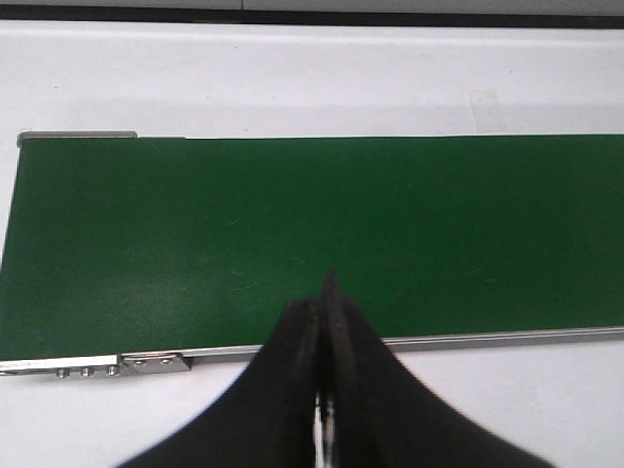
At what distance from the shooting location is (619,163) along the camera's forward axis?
398 mm

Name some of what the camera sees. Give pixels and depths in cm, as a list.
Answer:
- green belt [326, 218]: 36.1 cm

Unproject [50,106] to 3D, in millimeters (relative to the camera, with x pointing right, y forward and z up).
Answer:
(-221, 441, 108)

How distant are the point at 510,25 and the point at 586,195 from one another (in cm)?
23.3

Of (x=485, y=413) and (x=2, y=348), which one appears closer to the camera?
(x=2, y=348)

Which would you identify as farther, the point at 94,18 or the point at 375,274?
the point at 94,18

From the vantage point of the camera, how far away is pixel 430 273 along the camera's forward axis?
0.353 metres

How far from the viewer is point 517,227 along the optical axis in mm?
371

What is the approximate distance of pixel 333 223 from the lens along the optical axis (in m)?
0.360

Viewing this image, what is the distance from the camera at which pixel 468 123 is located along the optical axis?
1.574ft

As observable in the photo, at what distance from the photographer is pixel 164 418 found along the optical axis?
36.6cm

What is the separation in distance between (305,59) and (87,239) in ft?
0.863

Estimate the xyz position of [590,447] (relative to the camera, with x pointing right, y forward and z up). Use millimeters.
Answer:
(204, 388, -156)

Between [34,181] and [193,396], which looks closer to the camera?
[34,181]

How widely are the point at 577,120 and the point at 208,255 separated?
0.376 m

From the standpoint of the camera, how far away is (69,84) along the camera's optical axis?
1.477ft

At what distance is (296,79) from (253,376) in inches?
16.86

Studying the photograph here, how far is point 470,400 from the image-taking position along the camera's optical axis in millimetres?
391
